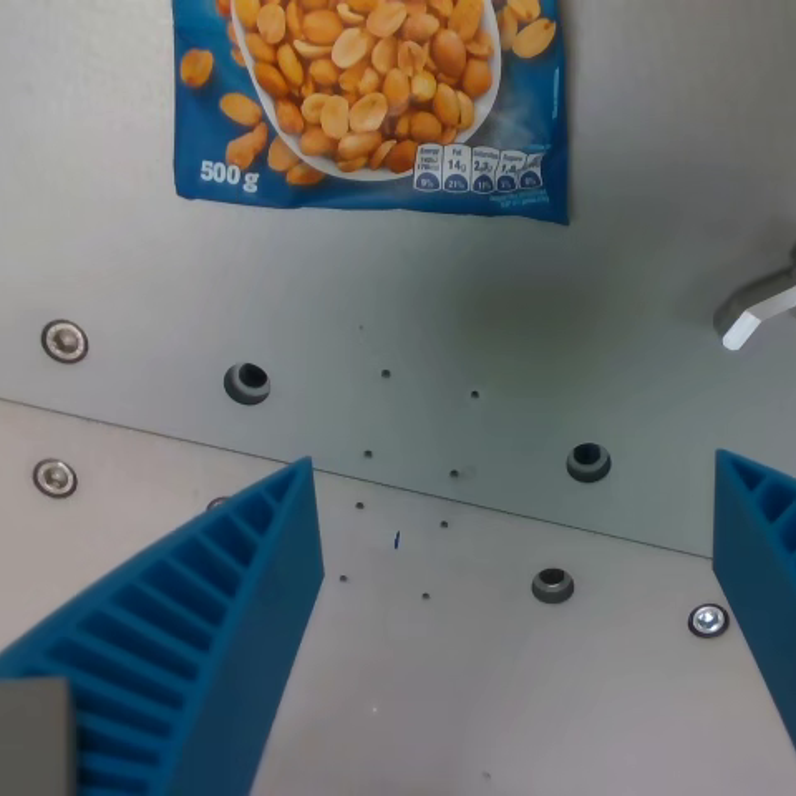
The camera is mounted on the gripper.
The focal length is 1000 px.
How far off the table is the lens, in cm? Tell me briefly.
It's 36.2 cm up.
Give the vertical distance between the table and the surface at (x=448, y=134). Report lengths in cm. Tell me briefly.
It's 2.3 cm up.
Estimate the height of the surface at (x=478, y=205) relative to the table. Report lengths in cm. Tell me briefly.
It's 2.4 cm up.
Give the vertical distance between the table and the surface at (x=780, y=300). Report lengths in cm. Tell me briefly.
It's 1.8 cm up.
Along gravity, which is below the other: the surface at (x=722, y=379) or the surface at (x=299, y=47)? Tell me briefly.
It's the surface at (x=722, y=379).
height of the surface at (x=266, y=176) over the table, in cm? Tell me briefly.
Its height is 2.0 cm.
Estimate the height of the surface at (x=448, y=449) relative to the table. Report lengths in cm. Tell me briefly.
It's 0.0 cm up.
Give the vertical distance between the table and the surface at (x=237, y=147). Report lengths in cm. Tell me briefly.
It's 1.8 cm up.
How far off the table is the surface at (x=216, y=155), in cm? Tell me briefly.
Its height is 1.8 cm.
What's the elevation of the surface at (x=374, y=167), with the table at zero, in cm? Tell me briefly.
Its height is 2.2 cm.
